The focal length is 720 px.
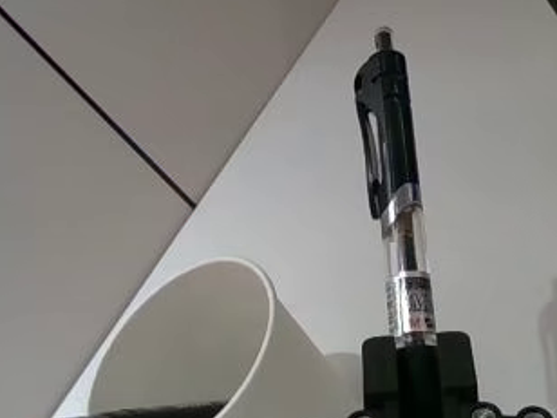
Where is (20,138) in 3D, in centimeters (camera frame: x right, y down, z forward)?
(-16.2, -4.7, 48.0)

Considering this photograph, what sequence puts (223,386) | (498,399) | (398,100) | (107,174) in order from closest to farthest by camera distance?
(398,100) → (498,399) → (223,386) → (107,174)

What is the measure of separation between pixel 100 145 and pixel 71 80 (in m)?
0.049

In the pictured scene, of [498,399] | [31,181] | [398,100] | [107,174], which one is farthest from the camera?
[107,174]

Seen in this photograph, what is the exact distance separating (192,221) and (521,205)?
26.4 centimetres

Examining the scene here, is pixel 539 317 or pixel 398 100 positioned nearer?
pixel 398 100

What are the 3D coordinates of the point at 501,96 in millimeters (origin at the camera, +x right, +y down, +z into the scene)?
(147, -73, 452)

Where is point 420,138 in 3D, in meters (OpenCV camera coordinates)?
(0.095, -0.047, 0.470)

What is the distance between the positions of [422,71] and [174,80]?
0.619 feet

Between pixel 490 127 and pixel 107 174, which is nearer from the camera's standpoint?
pixel 490 127

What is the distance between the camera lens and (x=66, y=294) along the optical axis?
20.13 inches

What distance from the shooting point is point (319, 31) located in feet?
2.126

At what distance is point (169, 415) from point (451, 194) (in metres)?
0.212

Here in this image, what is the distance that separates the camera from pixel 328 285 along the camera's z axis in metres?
0.429

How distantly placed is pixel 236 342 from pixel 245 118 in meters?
0.297

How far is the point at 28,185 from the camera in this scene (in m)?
0.487

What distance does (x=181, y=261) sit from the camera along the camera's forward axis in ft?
1.747

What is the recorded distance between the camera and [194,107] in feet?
1.868

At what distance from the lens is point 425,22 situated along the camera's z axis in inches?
22.07

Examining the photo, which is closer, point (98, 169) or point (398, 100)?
point (398, 100)

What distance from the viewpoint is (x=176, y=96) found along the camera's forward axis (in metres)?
0.556

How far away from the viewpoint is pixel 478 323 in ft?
1.161

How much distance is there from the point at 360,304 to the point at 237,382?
8.9cm
